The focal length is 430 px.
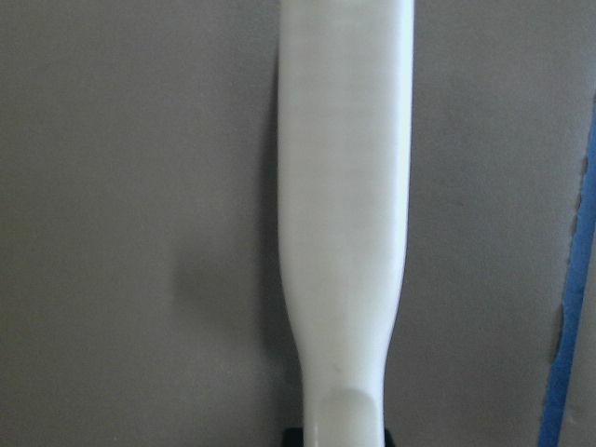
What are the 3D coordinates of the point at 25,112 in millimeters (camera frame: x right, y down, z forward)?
(-131, -53, 206)

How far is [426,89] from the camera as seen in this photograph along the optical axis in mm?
210

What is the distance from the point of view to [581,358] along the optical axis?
0.687ft

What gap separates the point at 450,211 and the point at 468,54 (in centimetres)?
7.7

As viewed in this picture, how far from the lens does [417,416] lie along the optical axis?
0.21 metres

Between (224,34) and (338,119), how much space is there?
9.4cm

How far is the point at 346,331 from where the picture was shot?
14.5 centimetres

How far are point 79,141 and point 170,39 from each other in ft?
0.21

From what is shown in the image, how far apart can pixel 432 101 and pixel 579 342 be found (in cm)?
13.8

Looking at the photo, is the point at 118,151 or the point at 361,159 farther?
the point at 118,151

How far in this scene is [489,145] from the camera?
210 mm

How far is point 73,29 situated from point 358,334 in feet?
0.64

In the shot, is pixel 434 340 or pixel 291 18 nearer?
pixel 291 18

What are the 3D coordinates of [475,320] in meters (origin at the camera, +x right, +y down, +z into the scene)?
(0.086, 0.048, 0.209)

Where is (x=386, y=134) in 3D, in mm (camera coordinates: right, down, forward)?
(31, -31, 151)

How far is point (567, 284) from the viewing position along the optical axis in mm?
210

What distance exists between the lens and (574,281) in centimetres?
21.0

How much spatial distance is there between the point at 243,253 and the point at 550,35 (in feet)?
0.61

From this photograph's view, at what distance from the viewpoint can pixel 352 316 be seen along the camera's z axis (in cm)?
14.5

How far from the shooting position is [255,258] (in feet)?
0.68
